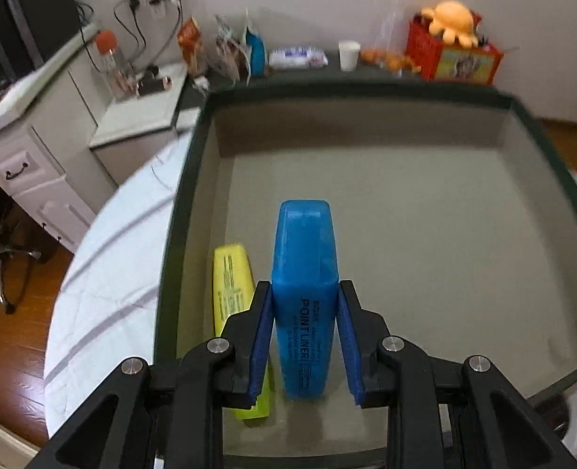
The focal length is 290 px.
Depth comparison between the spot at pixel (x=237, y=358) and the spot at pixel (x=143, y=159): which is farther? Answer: spot at pixel (x=143, y=159)
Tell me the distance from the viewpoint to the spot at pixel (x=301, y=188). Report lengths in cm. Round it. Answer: 21
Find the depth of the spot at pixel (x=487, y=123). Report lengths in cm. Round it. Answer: 21
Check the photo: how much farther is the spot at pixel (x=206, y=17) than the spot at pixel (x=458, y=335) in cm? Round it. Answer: 60
